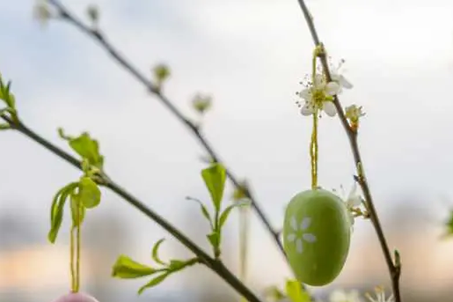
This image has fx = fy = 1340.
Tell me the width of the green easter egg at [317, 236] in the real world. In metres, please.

around 0.025 metres

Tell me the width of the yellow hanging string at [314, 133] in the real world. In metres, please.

around 0.003 metres

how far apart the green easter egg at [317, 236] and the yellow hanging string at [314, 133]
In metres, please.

around 0.042 metres

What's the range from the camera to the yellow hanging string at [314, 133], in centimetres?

around 52.3 centimetres

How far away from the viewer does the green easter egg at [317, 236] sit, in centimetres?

around 51.0 centimetres

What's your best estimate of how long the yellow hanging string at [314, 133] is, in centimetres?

around 5.5 centimetres

